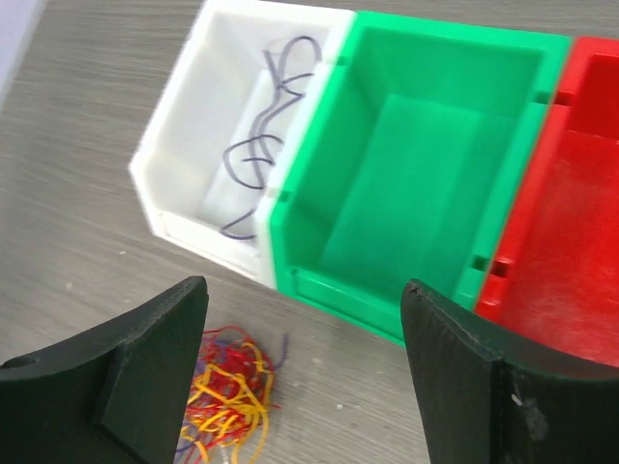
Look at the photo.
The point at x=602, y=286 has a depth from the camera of 24cm.
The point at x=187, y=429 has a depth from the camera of 32cm.
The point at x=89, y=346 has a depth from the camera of 8cm.
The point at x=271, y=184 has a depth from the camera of 25cm.
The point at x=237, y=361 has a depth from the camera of 30cm.
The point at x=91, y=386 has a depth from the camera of 7cm.
